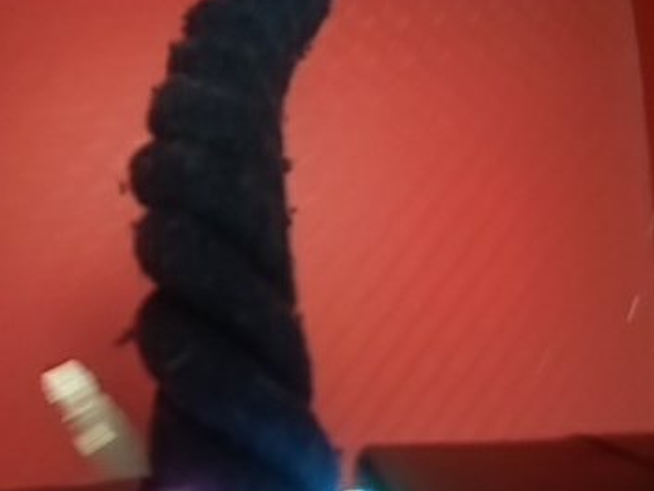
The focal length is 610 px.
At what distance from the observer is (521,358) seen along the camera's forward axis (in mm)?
203

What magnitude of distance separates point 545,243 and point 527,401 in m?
0.052

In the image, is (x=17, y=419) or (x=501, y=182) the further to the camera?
(x=501, y=182)

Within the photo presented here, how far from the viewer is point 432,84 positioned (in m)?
0.193

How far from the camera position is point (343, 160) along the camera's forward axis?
186 mm

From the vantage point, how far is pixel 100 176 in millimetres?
167

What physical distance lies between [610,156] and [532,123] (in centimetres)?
3.0

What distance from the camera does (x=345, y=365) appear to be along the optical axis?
0.188 metres

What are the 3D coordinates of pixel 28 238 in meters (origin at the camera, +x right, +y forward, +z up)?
(-0.082, 0.162, 0.003)

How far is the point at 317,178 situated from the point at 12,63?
0.296 feet

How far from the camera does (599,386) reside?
8.31 inches

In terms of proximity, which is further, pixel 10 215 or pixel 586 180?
pixel 586 180

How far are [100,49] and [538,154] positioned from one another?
5.33 inches

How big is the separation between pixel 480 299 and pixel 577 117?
0.066 m

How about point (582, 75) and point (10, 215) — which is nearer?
point (10, 215)

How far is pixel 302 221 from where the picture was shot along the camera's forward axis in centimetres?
18.3

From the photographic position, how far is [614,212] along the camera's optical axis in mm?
209

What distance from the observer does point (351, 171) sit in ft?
0.612

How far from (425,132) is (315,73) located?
3.8cm

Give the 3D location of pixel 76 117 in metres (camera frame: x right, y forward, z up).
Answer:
(-0.068, 0.165, 0.036)

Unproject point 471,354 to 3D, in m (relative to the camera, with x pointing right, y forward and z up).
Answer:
(0.047, 0.199, -0.035)
